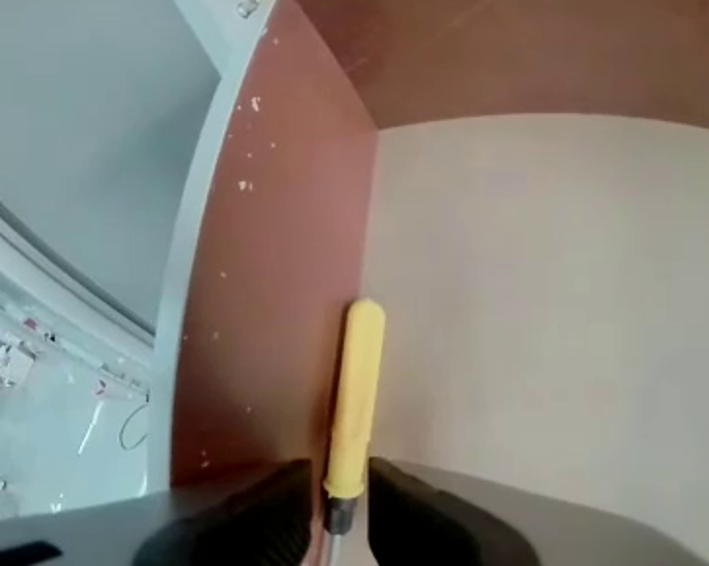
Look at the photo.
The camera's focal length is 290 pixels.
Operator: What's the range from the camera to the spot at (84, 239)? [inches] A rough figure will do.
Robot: 12 inches
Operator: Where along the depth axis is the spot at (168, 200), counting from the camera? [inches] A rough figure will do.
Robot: 17 inches
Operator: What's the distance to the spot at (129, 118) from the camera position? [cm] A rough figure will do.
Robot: 34 centimeters
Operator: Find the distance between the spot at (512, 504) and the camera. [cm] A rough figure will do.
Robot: 6 centimeters
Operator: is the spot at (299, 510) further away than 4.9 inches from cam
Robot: no
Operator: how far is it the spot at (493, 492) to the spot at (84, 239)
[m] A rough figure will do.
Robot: 0.49 meters
